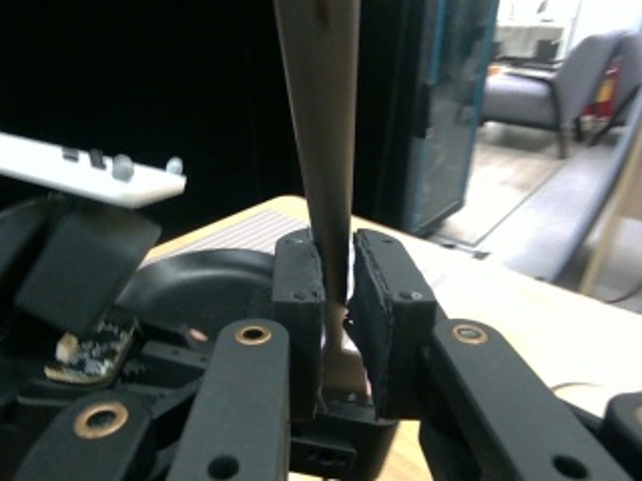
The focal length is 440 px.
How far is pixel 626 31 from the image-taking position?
2.965m

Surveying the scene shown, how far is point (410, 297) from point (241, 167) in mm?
1468

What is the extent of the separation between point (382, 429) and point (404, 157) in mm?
1429

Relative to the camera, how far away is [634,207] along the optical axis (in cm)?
138.8

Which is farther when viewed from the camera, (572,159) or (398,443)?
(572,159)

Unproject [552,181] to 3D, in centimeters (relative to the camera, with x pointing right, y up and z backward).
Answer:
(135.7, 34.8, -261.7)

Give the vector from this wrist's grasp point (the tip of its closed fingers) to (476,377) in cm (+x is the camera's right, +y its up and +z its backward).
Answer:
(1.9, -1.3, 5.1)

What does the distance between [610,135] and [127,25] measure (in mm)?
3680

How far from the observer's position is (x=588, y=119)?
3.484 m

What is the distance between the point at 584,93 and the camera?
9.720 feet

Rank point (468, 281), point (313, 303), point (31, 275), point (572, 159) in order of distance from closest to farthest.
point (313, 303) < point (31, 275) < point (468, 281) < point (572, 159)

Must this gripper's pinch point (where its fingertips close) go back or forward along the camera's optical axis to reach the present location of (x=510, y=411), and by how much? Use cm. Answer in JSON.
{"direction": "back", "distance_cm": 5.7}

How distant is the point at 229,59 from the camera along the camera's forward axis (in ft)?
4.316

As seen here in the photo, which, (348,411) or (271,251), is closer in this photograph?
(348,411)

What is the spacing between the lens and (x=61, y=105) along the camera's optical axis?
3.138 ft

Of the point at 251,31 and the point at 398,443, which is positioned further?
the point at 251,31

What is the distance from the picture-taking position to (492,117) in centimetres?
310.7

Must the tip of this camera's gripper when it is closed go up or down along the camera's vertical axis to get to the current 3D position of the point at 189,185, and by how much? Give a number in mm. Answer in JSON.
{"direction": "up", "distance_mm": 178}

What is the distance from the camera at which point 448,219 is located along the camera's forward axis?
2.147 m

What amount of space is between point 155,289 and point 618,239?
5.974ft

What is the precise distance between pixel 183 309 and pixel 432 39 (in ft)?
4.170

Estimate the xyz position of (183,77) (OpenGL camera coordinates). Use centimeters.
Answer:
(-38.6, 45.9, -120.1)

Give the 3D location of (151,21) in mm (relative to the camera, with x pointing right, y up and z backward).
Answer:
(-430, 557, -1078)

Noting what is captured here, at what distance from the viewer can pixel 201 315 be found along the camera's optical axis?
408mm

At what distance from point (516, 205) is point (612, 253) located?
648 mm

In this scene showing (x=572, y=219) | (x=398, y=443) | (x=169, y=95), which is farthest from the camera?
(x=572, y=219)

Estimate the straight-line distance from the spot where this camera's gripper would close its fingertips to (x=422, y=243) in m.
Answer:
0.461
